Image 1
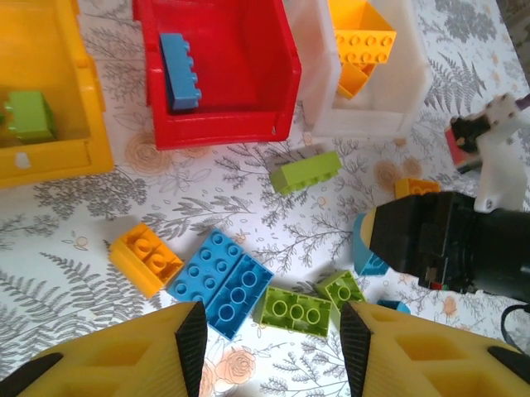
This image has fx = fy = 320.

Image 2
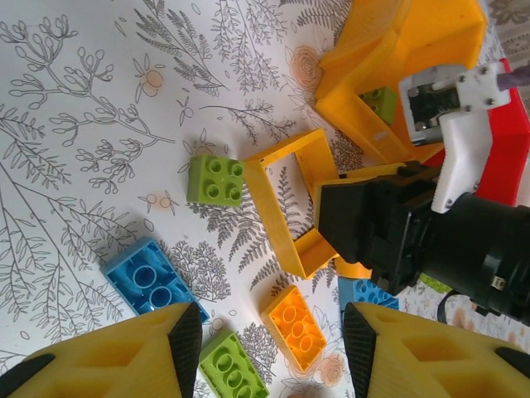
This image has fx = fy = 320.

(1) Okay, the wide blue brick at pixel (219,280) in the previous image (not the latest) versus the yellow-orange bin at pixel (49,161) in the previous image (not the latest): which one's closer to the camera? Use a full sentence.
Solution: In the comparison between the wide blue brick at pixel (219,280) in the previous image (not the latest) and the yellow-orange bin at pixel (49,161) in the previous image (not the latest), the closer to the camera is the yellow-orange bin.
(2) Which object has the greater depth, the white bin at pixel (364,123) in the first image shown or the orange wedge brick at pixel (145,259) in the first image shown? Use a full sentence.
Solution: Of the white bin at pixel (364,123) in the first image shown and the orange wedge brick at pixel (145,259) in the first image shown, the more remote from the camera is the white bin.
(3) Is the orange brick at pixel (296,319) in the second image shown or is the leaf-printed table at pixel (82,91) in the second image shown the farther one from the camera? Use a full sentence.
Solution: Between the orange brick at pixel (296,319) in the second image shown and the leaf-printed table at pixel (82,91) in the second image shown, the object deeper in the scene is the orange brick.
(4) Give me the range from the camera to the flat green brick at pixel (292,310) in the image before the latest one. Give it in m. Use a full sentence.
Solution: The camera sees the flat green brick at pixel (292,310) in the image before the latest one at a depth of 0.275 meters.
